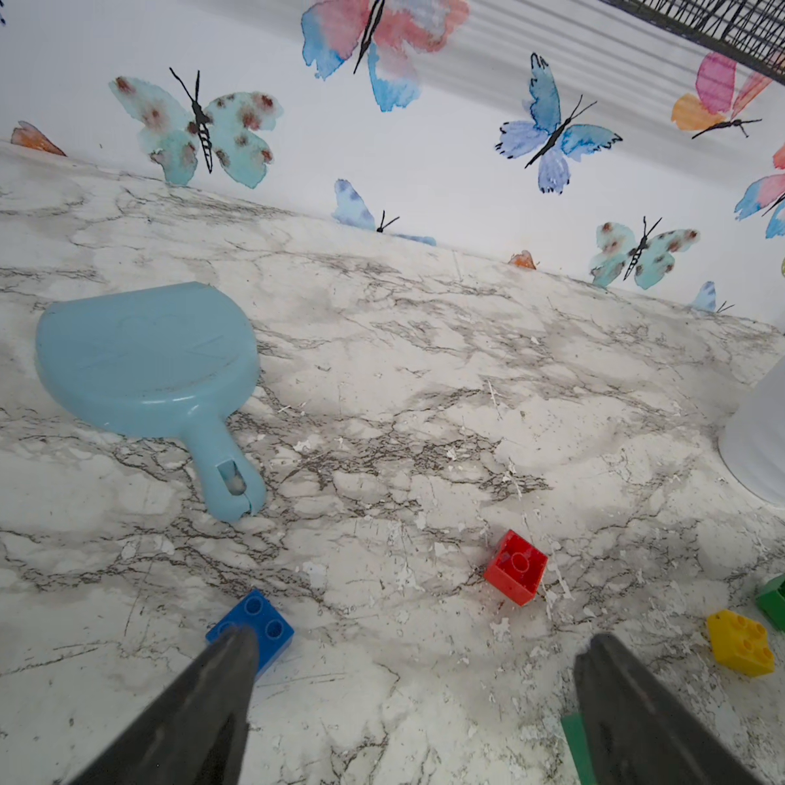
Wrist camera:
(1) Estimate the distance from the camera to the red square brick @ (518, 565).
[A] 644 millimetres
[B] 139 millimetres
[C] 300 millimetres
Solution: C
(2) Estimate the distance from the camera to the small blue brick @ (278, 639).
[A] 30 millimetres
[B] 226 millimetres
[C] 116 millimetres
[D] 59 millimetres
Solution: B
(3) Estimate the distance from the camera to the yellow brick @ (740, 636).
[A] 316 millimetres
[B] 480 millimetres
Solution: A
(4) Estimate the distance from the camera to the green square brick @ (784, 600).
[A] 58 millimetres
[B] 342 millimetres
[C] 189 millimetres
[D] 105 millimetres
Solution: B
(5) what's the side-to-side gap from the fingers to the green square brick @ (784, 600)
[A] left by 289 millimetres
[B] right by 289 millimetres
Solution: B
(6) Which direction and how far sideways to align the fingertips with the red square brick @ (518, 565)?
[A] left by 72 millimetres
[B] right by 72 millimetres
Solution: B
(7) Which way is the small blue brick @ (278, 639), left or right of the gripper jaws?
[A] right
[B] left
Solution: B
